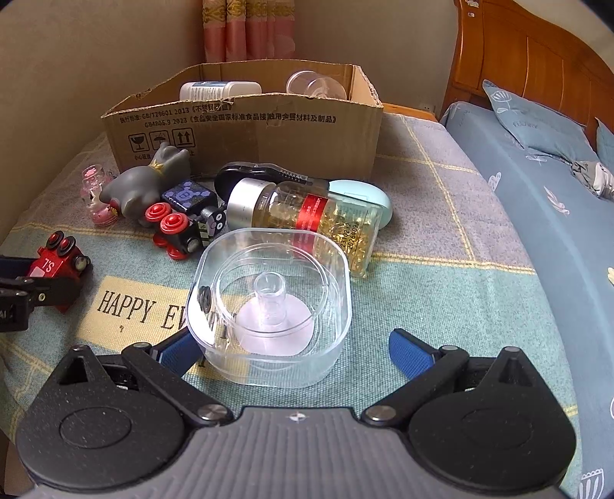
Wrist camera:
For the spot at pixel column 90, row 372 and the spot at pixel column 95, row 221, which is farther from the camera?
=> Seen from the camera, of the spot at pixel column 90, row 372 and the spot at pixel column 95, row 221 the further one is the spot at pixel column 95, row 221.
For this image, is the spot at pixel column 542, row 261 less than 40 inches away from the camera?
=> yes
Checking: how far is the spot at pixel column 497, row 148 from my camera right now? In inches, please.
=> The distance from the camera to the spot at pixel column 497, row 148 comes out to 25.6 inches.
